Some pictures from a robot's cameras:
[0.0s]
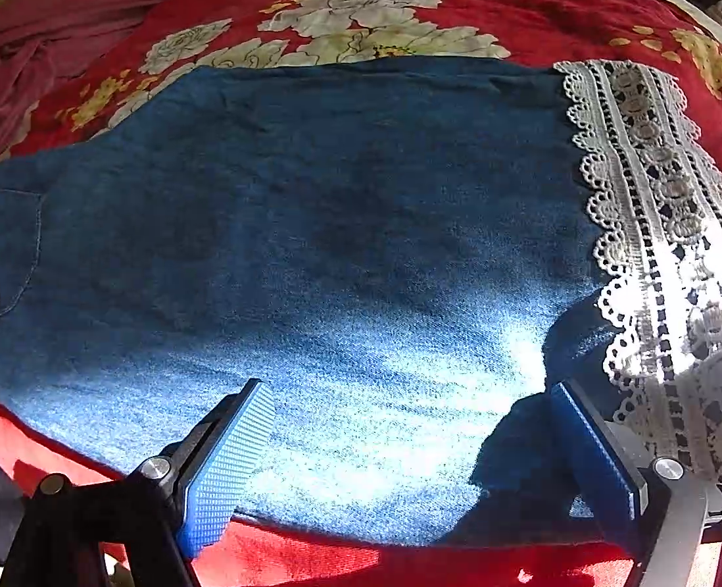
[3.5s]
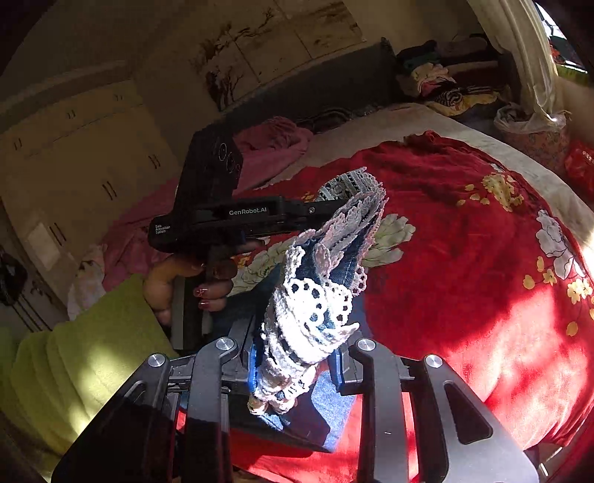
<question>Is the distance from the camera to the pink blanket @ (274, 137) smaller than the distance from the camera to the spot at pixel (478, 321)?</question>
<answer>no</answer>
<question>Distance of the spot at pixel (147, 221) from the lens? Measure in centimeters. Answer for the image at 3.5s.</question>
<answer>76.1 cm</answer>
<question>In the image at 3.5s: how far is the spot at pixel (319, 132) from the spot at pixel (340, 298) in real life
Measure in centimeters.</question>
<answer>183.0 cm</answer>
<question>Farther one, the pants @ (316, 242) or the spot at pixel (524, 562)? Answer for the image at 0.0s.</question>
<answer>the pants @ (316, 242)</answer>
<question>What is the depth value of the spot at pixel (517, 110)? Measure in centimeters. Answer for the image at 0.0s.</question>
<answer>15.7 cm</answer>
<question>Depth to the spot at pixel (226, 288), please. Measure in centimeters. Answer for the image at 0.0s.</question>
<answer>14.3 cm</answer>
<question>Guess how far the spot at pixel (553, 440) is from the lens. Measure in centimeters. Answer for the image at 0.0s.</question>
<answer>9.5 cm</answer>
